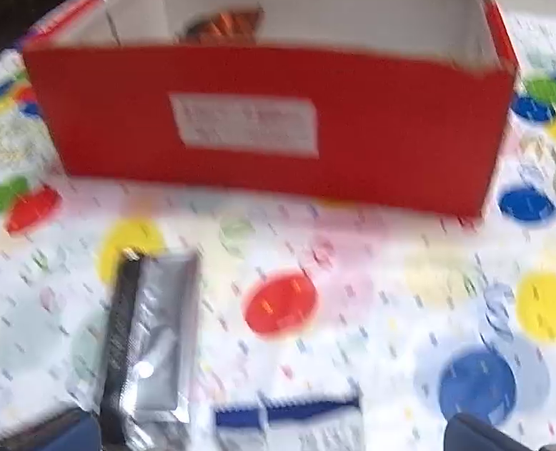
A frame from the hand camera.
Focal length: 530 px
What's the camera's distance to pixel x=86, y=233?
32.1 centimetres, roughly.
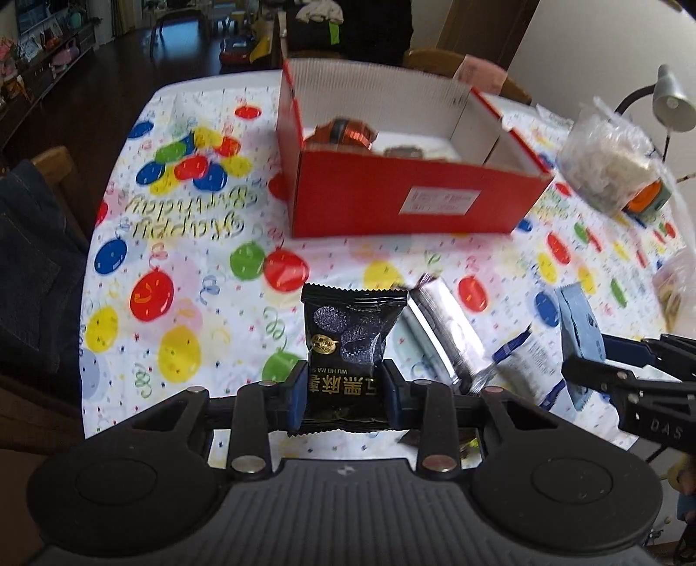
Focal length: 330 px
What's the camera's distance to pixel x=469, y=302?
31.6 centimetres, roughly.
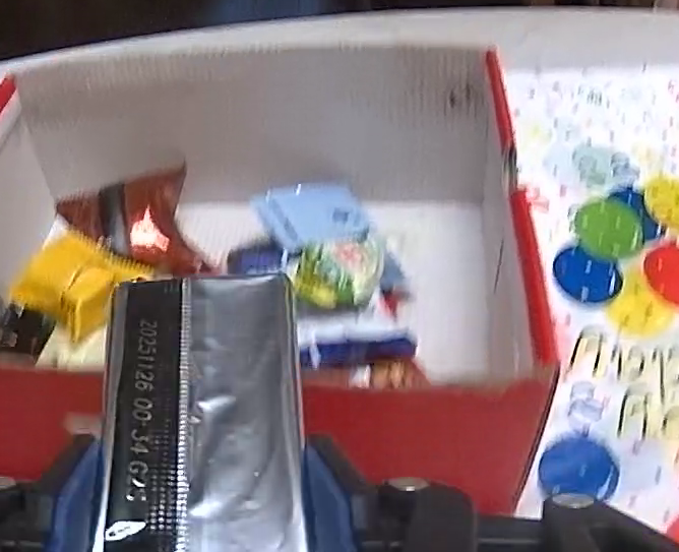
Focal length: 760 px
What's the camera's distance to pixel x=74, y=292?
34.2 centimetres, roughly.
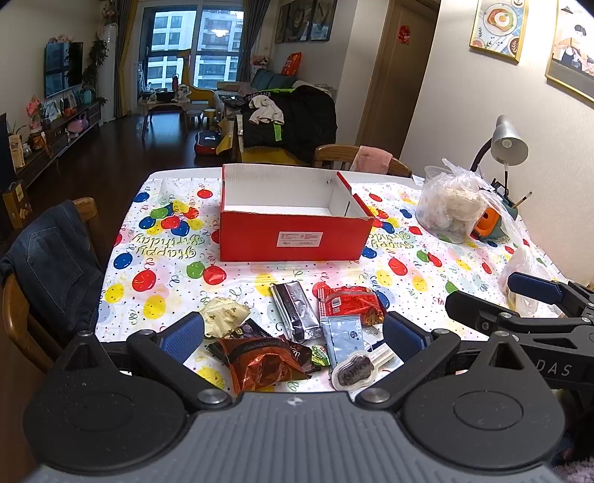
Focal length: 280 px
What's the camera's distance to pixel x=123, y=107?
365.1 centimetres, roughly.
